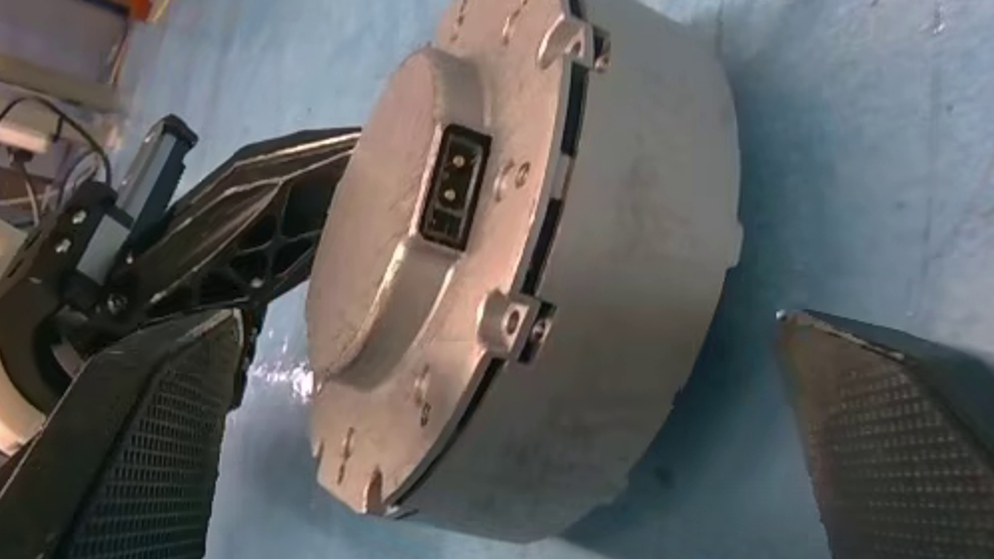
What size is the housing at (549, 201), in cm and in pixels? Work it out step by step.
True size ≈ 7.8 cm
Endpoints: (402, 518), (641, 4)
Apparent size = √((641 - 402)² + (518 - 4)²) = 567 px
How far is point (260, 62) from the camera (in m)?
0.423
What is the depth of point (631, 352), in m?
0.095
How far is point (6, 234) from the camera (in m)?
0.203
